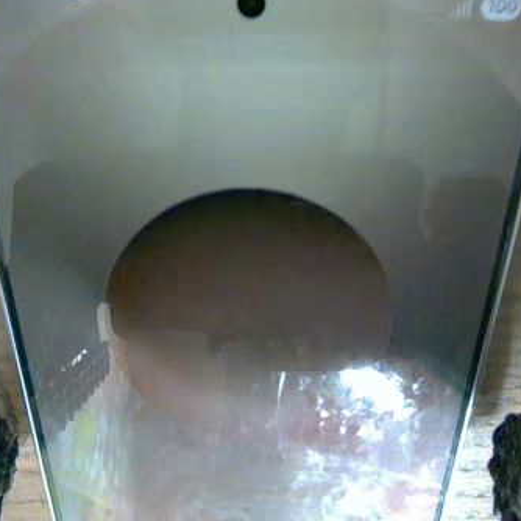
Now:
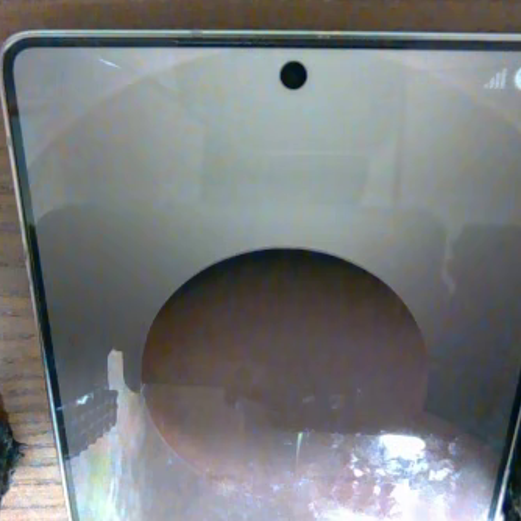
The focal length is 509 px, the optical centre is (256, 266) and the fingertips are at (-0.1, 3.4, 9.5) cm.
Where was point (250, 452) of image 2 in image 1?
[217, 396]
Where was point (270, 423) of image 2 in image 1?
[237, 367]
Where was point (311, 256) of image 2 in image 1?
[274, 197]
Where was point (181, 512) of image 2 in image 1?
[159, 457]
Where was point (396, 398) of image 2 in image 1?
[361, 340]
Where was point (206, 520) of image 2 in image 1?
[182, 464]
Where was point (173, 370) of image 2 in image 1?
[138, 315]
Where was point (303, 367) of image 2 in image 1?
[270, 310]
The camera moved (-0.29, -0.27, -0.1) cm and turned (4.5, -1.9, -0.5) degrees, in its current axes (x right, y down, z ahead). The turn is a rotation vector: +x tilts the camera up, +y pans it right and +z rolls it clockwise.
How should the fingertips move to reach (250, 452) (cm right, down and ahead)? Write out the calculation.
Match in image 1: (217, 396)
Lens distortion: small
Without the rotation = (217, 396) rotated by (-4.5, 1.9, 0.5) degrees = (232, 439)
Disparity in x = 232 − 250 = -18 px
Pixels from centre = 232 − 256 = -24 px
Depth = (focal length × move right − pixels from centre × move ahead) ÷ disparity = (509 × (-0.29) − (-24) × (-0.1)) ÷ (-18) = (-147.61 − 2.4) ÷ (-18) = -150.01 ÷ (-18) = 8.3 cm
Right of the camera = (x − centre x) × depth ÷ focal length = (250 − 256) × 8.3 ÷ 509 = -0.1 cm
Down from the camera = (y − centre y) × depth ÷ focal length = (452 − 266) × 8.3 ÷ 509 = 3.0 cm
Offset = (right, down, depth) − fingertips = (-0.1, 3.0, 8.3) − (-0.1, 3.4, 9.5) = (0.0, -0.4, -1.2) cm
Would the fingertips close on that exact spot? yes
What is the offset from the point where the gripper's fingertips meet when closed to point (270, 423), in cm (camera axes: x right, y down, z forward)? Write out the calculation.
Match in image 1: (237, 367)
Lens distortion: small
Without the rotation = (237, 367) rotated by (-4.5, 1.9, 0.5) degrees = (253, 409)
Disparity in x = 253 − 270 = -17 px
Pixels from centre = 253 − 256 = -3 px
Depth = (focal length × move right − pixels from centre × move ahead) ÷ disparity = (509 × (-0.29) − (-3) × (-0.1)) ÷ (-17) = (-147.61 − 0.3) ÷ (-17) = -147.91 ÷ (-17) = 8.7 cm
Right of the camera = (x − centre x) × depth ÷ focal length = (270 − 256) × 8.7 ÷ 509 = 0.2 cm
Down from the camera = (y − centre y) × depth ÷ focal length = (423 − 266) × 8.7 ÷ 509 = 2.7 cm
Offset = (right, down, depth) − fingertips = (0.2, 2.7, 8.7) − (-0.1, 3.4, 9.5) = (0.3, -0.7, -0.8) cm
Would the fingertips close on that exact spot? yes
